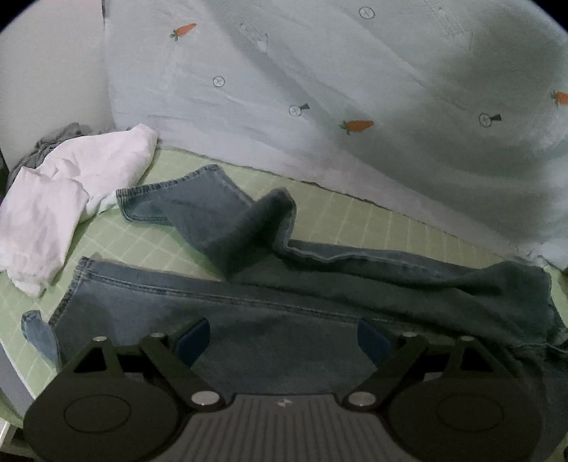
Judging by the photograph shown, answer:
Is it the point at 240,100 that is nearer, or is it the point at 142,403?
the point at 142,403

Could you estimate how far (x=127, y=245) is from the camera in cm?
34.6

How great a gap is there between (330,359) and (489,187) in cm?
45.9

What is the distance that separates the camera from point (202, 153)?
1.733 feet

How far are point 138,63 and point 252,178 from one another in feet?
1.455

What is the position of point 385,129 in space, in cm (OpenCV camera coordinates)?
(18.4, -24.1, 44.3)

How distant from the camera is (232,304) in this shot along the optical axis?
1.001ft

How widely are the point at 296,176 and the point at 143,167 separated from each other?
31.0 centimetres

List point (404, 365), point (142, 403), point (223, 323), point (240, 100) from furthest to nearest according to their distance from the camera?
point (240, 100) > point (223, 323) > point (404, 365) > point (142, 403)

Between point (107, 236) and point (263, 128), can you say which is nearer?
point (107, 236)

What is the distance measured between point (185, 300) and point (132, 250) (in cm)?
12.8

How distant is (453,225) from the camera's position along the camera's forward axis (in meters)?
0.471

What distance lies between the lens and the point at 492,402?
46 mm

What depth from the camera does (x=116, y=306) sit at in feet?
0.918

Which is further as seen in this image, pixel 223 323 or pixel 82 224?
pixel 82 224

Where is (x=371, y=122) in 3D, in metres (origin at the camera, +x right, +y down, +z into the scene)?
(0.156, -0.253, 0.442)

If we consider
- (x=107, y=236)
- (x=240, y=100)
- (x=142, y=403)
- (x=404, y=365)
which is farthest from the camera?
(x=240, y=100)

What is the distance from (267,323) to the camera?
293 mm

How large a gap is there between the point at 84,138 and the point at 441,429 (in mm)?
736

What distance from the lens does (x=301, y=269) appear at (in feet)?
1.095

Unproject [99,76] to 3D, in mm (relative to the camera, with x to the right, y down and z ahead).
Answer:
(-507, -480, 450)

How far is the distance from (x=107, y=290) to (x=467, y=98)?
2.164ft

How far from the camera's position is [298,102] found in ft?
1.486
